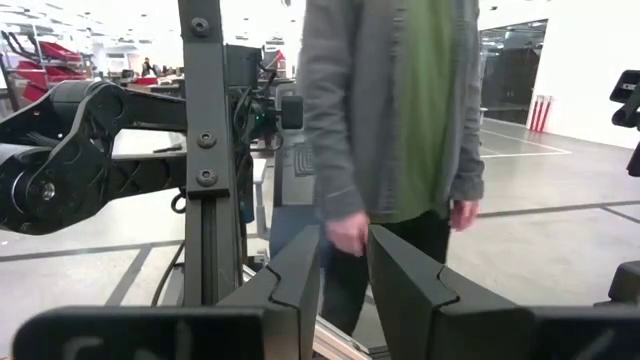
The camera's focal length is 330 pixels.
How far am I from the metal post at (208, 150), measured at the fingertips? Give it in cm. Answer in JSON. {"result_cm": 8.7}
